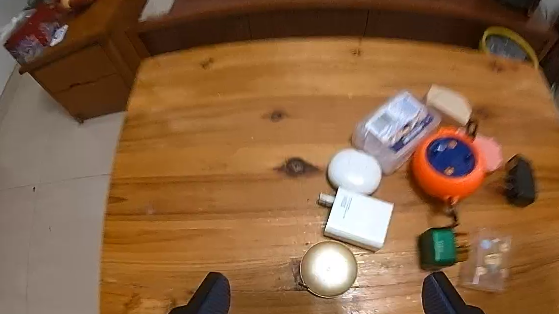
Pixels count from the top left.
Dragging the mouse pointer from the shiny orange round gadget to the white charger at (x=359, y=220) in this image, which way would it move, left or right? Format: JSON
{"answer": "left"}
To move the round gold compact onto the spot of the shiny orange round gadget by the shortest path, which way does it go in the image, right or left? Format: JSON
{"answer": "right"}
